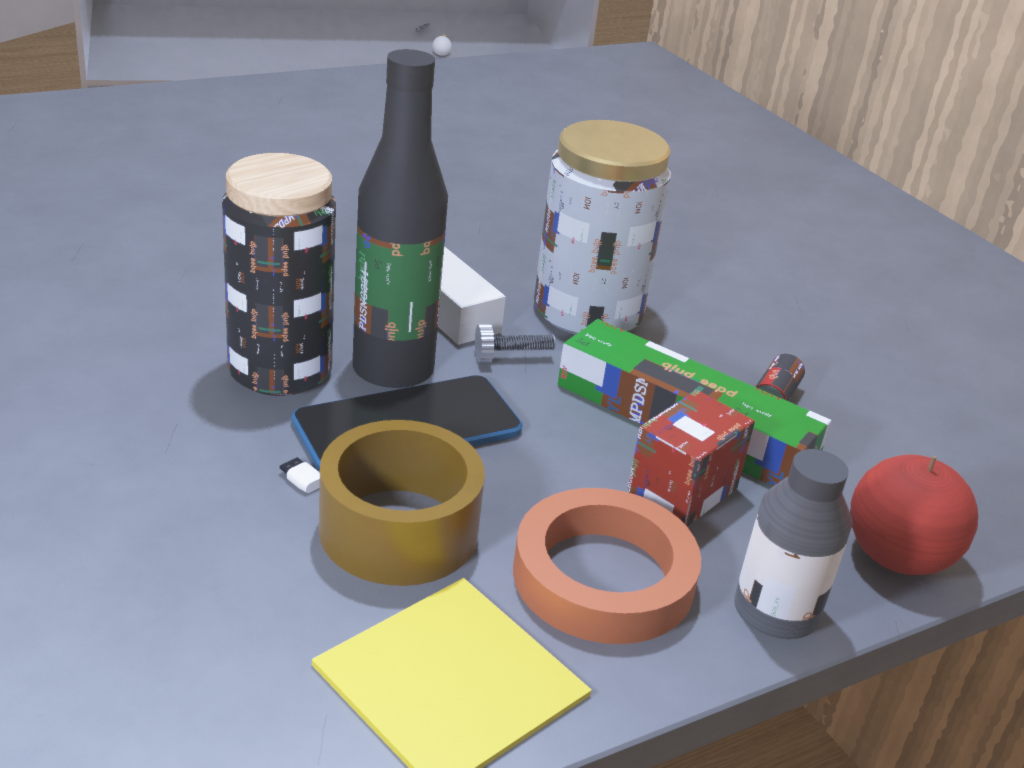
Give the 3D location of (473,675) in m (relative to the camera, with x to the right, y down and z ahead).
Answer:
(-0.020, 0.154, 0.643)

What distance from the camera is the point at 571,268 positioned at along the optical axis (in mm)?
916

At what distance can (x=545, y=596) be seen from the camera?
26.75 inches

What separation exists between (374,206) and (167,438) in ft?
0.66

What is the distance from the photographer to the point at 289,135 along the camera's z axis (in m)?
1.21

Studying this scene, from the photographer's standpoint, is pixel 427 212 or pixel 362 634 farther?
pixel 427 212

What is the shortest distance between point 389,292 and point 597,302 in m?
0.18

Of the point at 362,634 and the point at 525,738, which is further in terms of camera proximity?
the point at 362,634

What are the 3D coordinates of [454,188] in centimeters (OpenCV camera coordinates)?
(-5.4, -18.5, 114.9)

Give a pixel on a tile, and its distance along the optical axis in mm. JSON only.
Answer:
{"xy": [450, 680], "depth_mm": 639}

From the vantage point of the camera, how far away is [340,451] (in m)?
0.72

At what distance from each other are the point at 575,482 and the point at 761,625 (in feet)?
0.53

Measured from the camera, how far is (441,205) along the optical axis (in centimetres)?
80.2

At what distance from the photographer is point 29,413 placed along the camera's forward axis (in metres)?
0.80

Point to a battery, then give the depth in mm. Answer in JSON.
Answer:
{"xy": [782, 376], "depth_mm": 882}

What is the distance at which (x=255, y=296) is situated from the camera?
2.600 ft

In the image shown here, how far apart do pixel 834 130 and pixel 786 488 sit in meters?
0.77

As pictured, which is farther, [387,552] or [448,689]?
[387,552]

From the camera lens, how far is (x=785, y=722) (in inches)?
60.97
